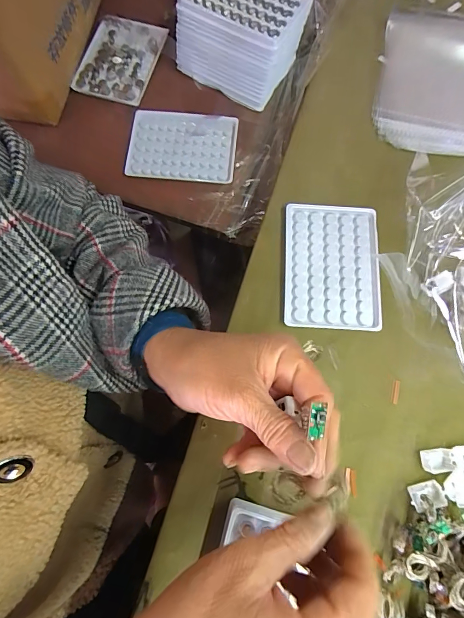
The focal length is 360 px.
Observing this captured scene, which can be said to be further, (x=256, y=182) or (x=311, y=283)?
(x=256, y=182)

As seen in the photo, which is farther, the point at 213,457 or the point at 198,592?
the point at 213,457

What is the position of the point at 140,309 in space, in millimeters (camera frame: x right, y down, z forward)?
(-65, 0, 255)

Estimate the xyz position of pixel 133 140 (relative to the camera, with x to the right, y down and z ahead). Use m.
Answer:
(-0.123, -0.210, 0.446)

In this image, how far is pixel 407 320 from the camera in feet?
1.098

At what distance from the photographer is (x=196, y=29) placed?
41.2cm

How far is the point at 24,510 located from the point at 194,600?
127 millimetres

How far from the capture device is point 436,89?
40.2 centimetres

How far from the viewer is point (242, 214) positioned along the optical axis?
0.428m

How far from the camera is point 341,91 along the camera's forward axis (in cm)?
41.6

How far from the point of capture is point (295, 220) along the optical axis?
1.233 feet

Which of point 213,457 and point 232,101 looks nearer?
point 213,457

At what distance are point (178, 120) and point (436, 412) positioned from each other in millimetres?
437

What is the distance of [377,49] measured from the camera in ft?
1.403

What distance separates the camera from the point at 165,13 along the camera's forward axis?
50.1 cm

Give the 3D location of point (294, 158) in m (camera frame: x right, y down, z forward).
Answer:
(0.070, -0.168, 0.401)

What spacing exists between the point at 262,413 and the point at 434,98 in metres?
0.411

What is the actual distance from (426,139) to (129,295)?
36.8 cm

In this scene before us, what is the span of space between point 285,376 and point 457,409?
215 millimetres

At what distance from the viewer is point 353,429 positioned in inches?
12.92

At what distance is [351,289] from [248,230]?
0.139m

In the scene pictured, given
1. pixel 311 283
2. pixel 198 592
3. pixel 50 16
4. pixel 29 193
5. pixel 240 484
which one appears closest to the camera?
pixel 198 592

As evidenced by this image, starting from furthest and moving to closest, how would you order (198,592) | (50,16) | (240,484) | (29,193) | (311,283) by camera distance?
(50,16) > (311,283) > (240,484) > (29,193) > (198,592)
